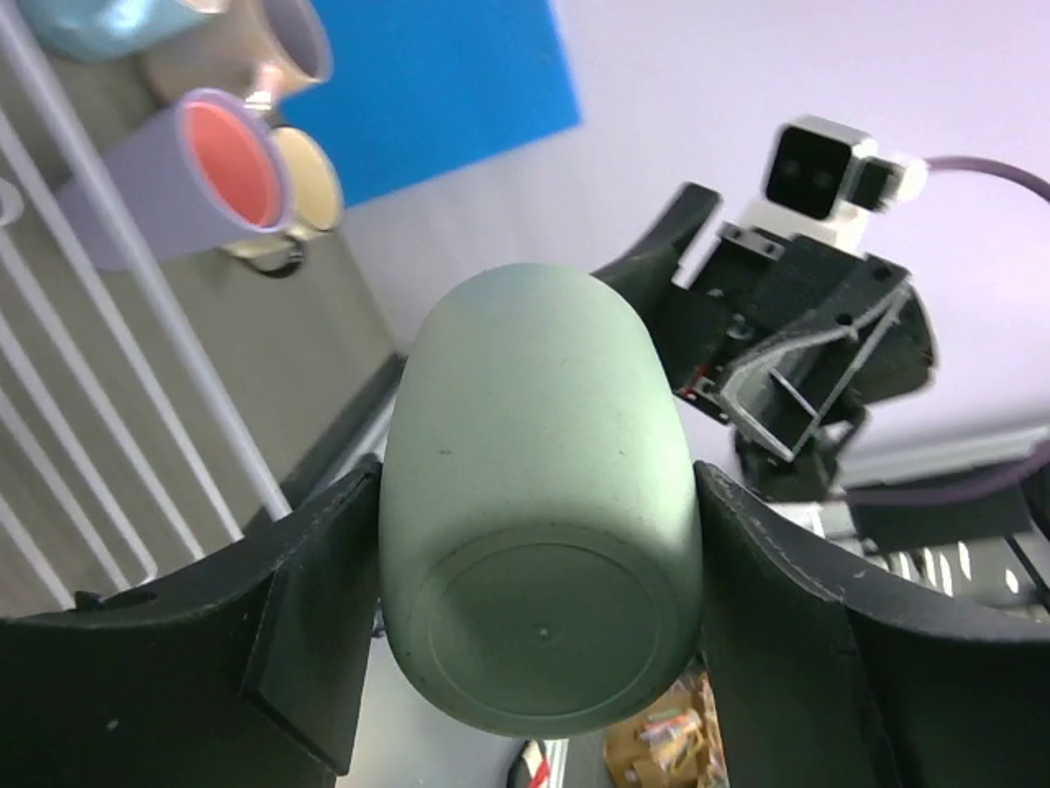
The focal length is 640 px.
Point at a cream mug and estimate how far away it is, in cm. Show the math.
Position in the image: (312, 173)
Edge pixels: (264, 275), (318, 146)
Span in the image = sqrt((318 - 264)**2 + (275 - 146)**2) = 140 px
Actual span ~ 12.2 cm
Distance = focal length * actual span / span in the image = 640 * 12.2 / 140 = 55.8 cm
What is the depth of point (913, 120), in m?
0.640
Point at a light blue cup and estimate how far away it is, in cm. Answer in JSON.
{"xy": [89, 32], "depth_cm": 40.4}
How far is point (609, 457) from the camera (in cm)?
10.8
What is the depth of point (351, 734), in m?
0.122
